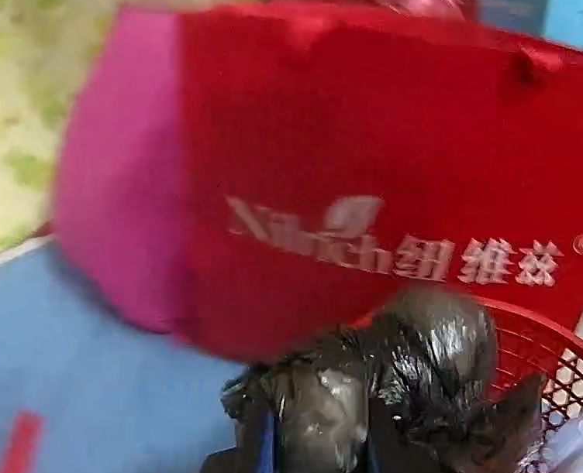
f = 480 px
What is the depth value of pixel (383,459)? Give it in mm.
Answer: It's 90 mm away.
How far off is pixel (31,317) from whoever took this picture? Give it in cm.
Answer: Close to 53.5 cm.
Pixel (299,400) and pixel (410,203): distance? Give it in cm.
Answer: My estimate is 21.4 cm.
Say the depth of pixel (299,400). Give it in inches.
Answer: 4.4 in or so.
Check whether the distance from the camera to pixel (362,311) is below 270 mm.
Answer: no
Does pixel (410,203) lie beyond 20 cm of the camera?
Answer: yes
